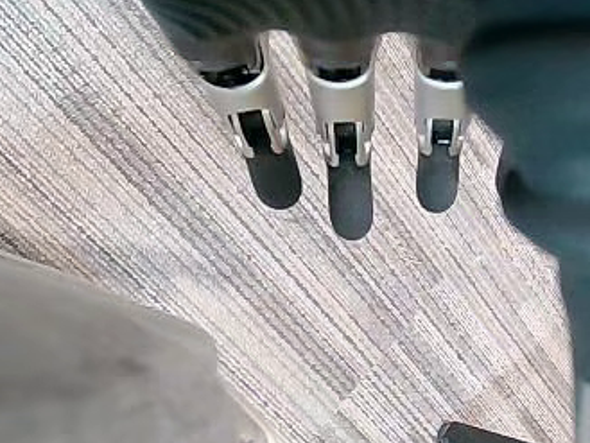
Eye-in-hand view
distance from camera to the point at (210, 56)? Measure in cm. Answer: roughly 11.6cm
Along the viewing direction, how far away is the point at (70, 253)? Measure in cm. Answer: roughly 36.1cm
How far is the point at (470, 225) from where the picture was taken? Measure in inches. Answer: roughly 19.6in
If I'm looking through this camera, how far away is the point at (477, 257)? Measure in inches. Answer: roughly 19.5in
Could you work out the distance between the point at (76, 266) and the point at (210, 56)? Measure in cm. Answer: roughly 27.8cm
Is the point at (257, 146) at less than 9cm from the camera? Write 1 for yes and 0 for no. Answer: 0
